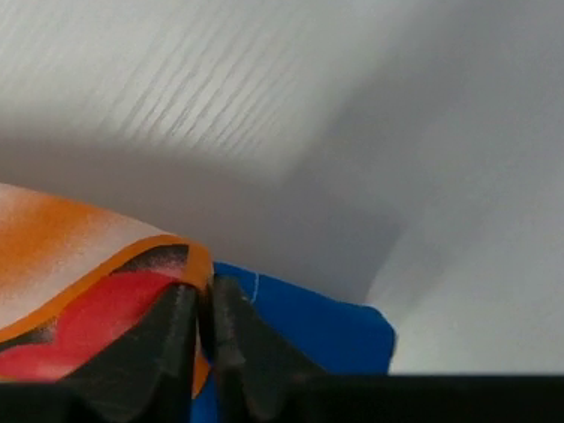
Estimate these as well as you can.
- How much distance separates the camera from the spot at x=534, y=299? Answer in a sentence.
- The spot at x=534, y=299 sits 20.2 cm from the camera.
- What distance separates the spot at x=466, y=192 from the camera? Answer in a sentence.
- Relative to the camera, the spot at x=466, y=192 sits at a depth of 19.4 cm.
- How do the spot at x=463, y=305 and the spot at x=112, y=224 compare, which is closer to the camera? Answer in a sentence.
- Of the spot at x=463, y=305 and the spot at x=112, y=224, the one in front from the camera's view is the spot at x=112, y=224.
